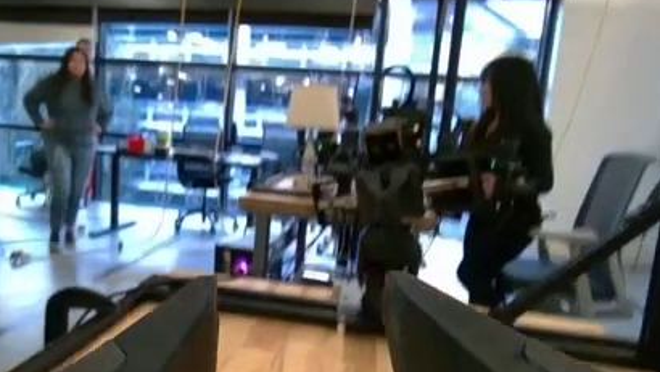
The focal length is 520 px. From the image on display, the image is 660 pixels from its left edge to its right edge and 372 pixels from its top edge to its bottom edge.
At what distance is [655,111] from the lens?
397.3 centimetres

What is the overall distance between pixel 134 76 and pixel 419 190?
189.07 inches

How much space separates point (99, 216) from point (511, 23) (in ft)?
13.042

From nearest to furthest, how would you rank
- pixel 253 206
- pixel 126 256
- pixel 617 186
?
pixel 253 206, pixel 617 186, pixel 126 256

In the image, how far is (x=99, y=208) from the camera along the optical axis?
15.978 ft

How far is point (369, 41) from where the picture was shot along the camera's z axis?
4.638 metres

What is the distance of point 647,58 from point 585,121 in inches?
22.34

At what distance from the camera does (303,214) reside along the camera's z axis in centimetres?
202.8

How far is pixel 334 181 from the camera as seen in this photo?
65.3 centimetres

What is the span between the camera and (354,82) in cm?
464.0

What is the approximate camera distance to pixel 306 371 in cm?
62.3

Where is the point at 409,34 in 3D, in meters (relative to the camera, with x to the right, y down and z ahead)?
(0.638, -1.247, 4.496)

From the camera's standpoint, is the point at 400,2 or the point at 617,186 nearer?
the point at 617,186

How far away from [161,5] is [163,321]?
529.1 centimetres

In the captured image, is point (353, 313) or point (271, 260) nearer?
point (353, 313)

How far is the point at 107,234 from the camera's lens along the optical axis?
464.9cm

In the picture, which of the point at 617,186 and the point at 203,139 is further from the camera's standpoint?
the point at 203,139

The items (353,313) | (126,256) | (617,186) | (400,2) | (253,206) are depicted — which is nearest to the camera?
(353,313)

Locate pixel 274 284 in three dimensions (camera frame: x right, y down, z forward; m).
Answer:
(-0.102, 0.178, 0.931)

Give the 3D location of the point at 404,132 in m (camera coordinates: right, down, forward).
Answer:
(0.085, -0.062, 0.635)

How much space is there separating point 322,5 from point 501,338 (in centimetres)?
487.5

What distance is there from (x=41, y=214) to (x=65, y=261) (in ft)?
4.341

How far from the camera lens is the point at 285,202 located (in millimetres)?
2079
